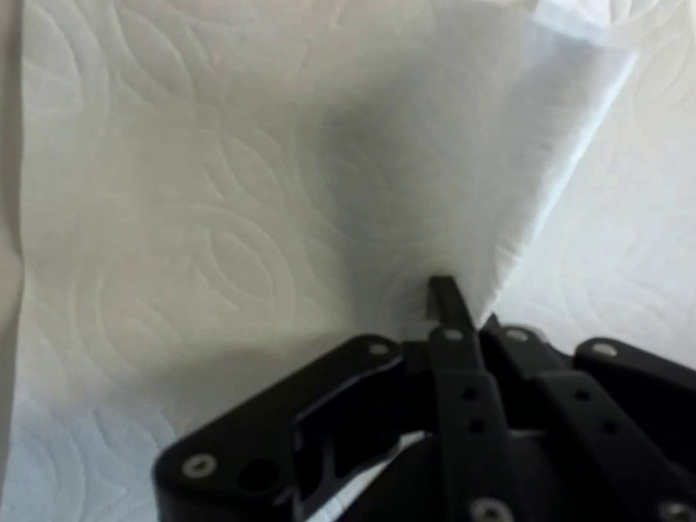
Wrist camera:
### Report the point-to-point distance between the white napkin located at [502, 159] and the spot at pixel [219, 256]. (in cm)
8.8

### How much distance separates the camera from the white napkin located at [502, 159], in cm?
15.5

### Work out how far the spot at pixel [101, 320] is from the camera's viewpoint. (in cm)
15.6

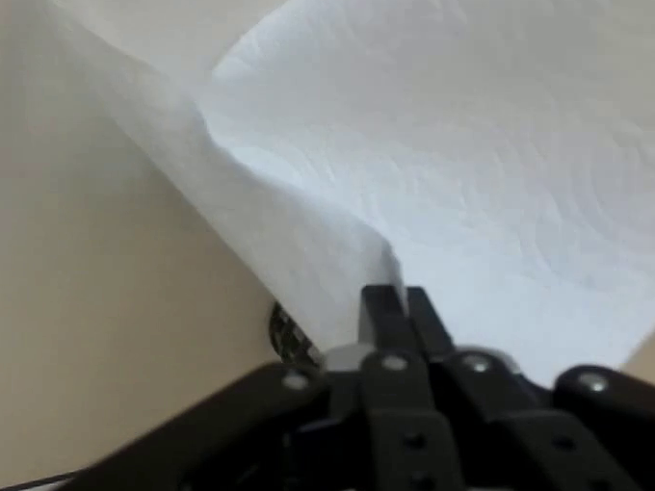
### Report the point-to-point distance between the counter located at [27, 301] and the spot at pixel [246, 271]. (in cm)
11.2

### How much distance separates the camera from the counter located at [27, 301], in cm?
33.9

### Work out how far the spot at pixel [185, 372] is from the camera's viewpoint. (in cm)
44.0

